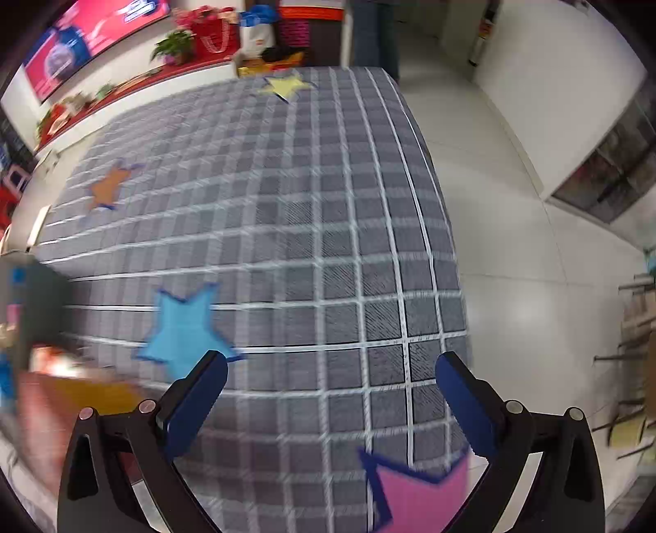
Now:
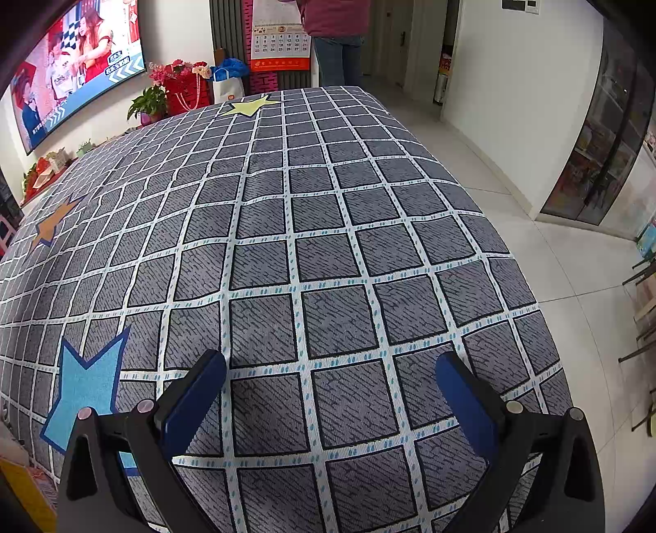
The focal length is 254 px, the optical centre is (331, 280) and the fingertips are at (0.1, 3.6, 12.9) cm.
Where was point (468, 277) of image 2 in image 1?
[416, 265]
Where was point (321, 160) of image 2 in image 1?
[340, 160]
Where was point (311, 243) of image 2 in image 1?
[328, 230]
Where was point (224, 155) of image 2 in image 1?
[264, 145]
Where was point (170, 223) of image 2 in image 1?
[231, 206]
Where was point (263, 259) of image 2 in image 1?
[298, 240]
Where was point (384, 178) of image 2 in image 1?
[381, 183]
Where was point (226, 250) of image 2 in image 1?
[275, 232]
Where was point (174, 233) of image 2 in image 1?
[236, 215]
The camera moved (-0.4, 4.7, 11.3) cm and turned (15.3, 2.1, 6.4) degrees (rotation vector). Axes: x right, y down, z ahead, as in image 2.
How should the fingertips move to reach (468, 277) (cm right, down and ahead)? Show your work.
Same point in image 1: (416, 265)
Lens distortion: too large to triangulate
Depth by eye ≈ 13.9 cm
Right of the camera ≈ 8.4 cm
Down from the camera ≈ -0.2 cm
Offset = (right, down, depth) - fingertips = (8.4, -0.2, 13.9) - (0.1, 3.6, 12.9) = (8.3, -3.8, 1.0) cm
Would closing now pinch that exact spot? no
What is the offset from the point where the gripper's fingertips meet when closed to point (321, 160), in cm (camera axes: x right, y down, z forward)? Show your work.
Same point in image 1: (340, 160)
Lens distortion: small
Without the rotation = (340, 160) rotated by (-15.3, -2.1, -6.4) degrees = (322, 235)
Disparity in y = 235 - 160 = 75 px
Pixels from centre = 235 - 280 = -45 px
Depth = (focal length × move down - pixels from centre × move ahead) / disparity = (254 × 4.7 - (-45) × 11.3) / 75 = (1193.8 - (-508.5)) / 75 = 1702.3 / 75 = 22.7 cm
Right of the camera ≈ -0.9 cm
Down from the camera ≈ -11.7 cm
Offset = (right, down, depth) - fingertips = (-0.9, -11.7, 22.7) - (0.1, 3.6, 12.9) = (-1.0, -15.3, 9.8) cm
Would closing now pinch that exact spot? no
